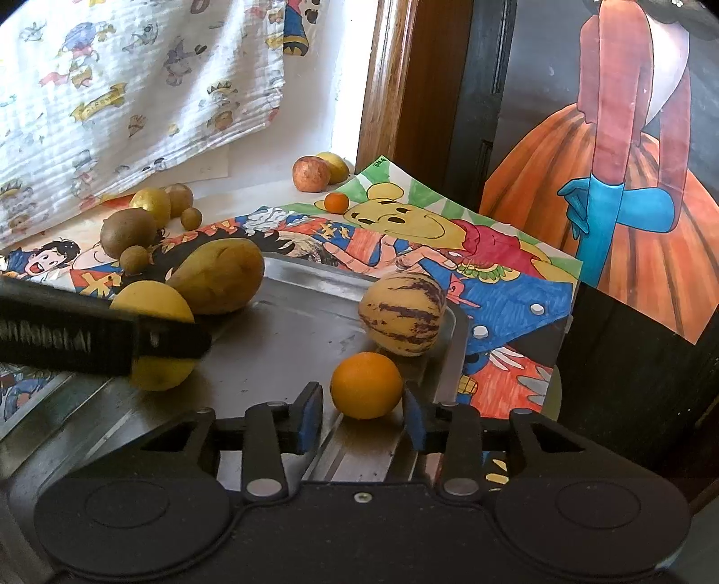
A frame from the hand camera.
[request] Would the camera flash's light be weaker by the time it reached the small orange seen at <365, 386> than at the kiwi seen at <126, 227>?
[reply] no
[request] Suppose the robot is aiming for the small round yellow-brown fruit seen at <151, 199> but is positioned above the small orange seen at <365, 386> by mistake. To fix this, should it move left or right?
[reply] left
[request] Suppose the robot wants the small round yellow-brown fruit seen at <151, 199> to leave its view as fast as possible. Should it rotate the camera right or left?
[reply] right
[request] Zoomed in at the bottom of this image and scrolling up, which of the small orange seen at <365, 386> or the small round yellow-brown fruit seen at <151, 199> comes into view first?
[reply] the small orange
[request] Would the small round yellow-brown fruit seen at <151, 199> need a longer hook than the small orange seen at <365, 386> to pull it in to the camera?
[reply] yes
